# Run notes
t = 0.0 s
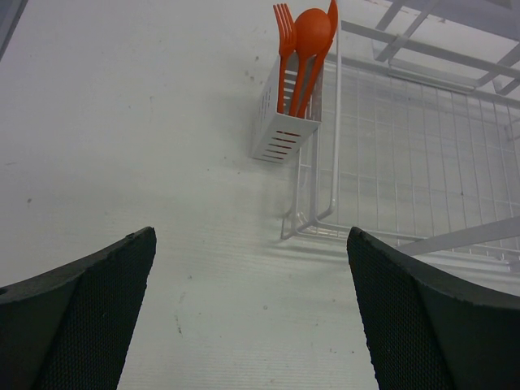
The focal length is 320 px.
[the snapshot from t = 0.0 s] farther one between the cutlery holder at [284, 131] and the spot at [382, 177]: spot at [382, 177]
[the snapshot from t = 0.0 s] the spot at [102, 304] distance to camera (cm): 10.5
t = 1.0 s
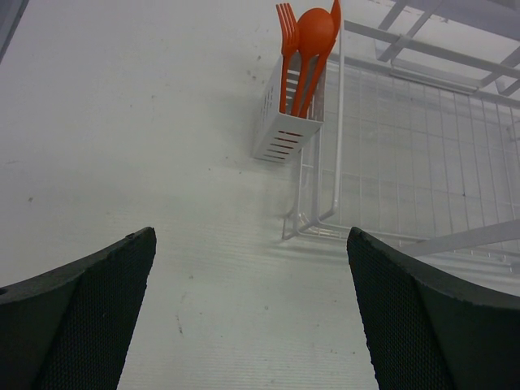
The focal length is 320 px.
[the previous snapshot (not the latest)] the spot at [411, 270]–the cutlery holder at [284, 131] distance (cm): 26.4
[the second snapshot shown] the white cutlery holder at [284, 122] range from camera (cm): 32.1
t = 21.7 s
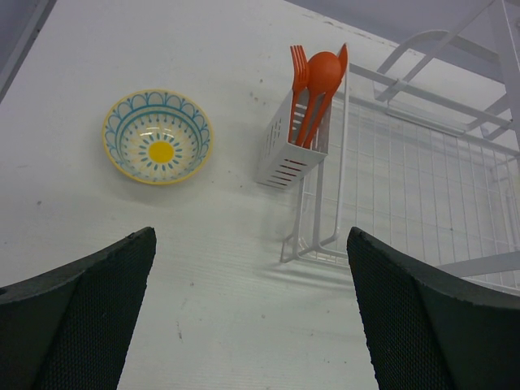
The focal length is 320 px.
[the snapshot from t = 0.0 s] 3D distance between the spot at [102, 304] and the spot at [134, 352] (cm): 25.9
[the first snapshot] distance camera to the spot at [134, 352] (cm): 32.0
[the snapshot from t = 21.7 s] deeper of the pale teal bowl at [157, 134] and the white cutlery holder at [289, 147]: pale teal bowl
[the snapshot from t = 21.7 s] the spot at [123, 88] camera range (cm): 42.3
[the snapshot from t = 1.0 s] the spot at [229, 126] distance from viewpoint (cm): 41.9
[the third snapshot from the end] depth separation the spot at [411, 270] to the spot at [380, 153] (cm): 37.5
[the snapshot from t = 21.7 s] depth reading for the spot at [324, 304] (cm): 40.0
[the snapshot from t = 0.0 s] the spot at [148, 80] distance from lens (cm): 41.3
